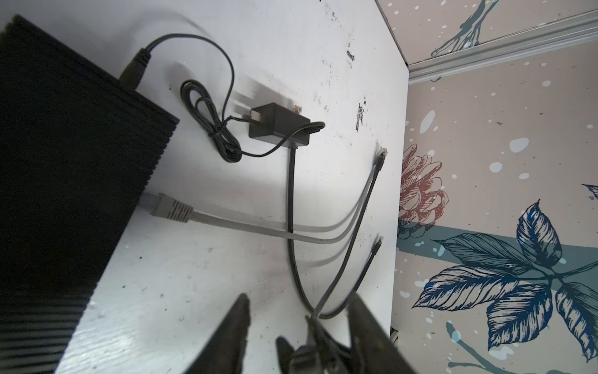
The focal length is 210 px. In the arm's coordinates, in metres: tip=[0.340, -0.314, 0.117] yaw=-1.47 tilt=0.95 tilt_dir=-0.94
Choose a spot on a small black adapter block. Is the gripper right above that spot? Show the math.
Small black adapter block: at (278, 124)
Going straight down, the gripper lands at: (189, 251)
Offset right in the image ~ 0.058 m
Offset up in the image ~ 0.093 m
Image right, in the arm's axes = (cos(yaw), sin(yaw)) = (cos(-1.47), sin(-1.47)) = (0.101, -0.995)
Image up, in the arm's axes = (-sin(yaw), cos(yaw)) = (0.995, 0.101)
Move = offset right * image right + offset up * image up = 0.058 * (0.101, -0.995) + 0.093 * (0.995, 0.101) = (0.098, -0.048) m
Target = tip + move = (0.340, -0.314) + (0.098, -0.048) = (0.438, -0.362) m
Length of the move = sqrt(0.098**2 + (-0.048)**2) = 0.109 m
Lined up (within 0.02 m)? 0.109 >= 0.02, so no
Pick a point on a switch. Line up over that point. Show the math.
Switch: at (71, 169)
Going straight down, the gripper lands at: (189, 251)
Offset right in the image ~ -0.062 m
Offset up in the image ~ 0.056 m
Image right, in the arm's axes = (cos(yaw), sin(yaw)) = (cos(-1.47), sin(-1.47)) = (0.101, -0.995)
Image up, in the arm's axes = (-sin(yaw), cos(yaw)) = (0.995, 0.101)
Move = offset right * image right + offset up * image up = -0.062 * (0.101, -0.995) + 0.056 * (0.995, 0.101) = (0.049, 0.067) m
Target = tip + move = (0.340, -0.314) + (0.049, 0.067) = (0.389, -0.247) m
Length of the move = sqrt(0.049**2 + 0.067**2) = 0.083 m
Lined up already (within 0.02 m)? 0.083 >= 0.02, so no
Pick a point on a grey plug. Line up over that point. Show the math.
Grey plug: at (171, 209)
Going straight down, the gripper lands at: (189, 251)
Offset right in the image ~ -0.018 m
Offset up in the image ~ 0.034 m
Image right, in the arm's axes = (cos(yaw), sin(yaw)) = (cos(-1.47), sin(-1.47)) = (0.101, -0.995)
Image up, in the arm's axes = (-sin(yaw), cos(yaw)) = (0.995, 0.101)
Move = offset right * image right + offset up * image up = -0.018 * (0.101, -0.995) + 0.034 * (0.995, 0.101) = (0.032, 0.021) m
Target = tip + move = (0.340, -0.314) + (0.032, 0.021) = (0.372, -0.293) m
Length of the move = sqrt(0.032**2 + 0.021**2) = 0.038 m
Lined up already (within 0.02 m)? 0.038 >= 0.02, so no
